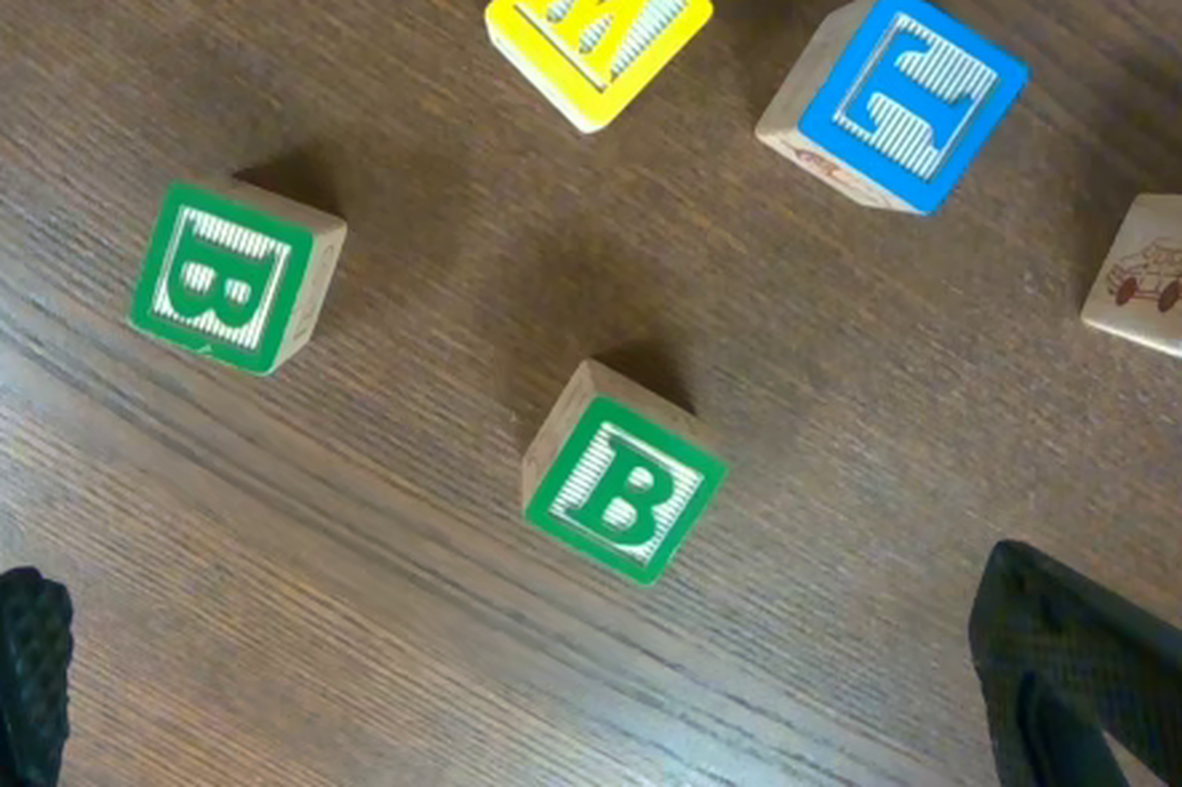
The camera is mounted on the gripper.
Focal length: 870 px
To swap the yellow-faced wooden cube @ column 596, row 12 and the blue block @ column 905, row 110, which way should someone at the camera slide the yellow-faced wooden cube @ column 596, row 12, right or left? Answer: right
Is there more horizontal room between the blue block @ column 905, row 110 and the right edge of the photo than between it and the left edge? Answer: no
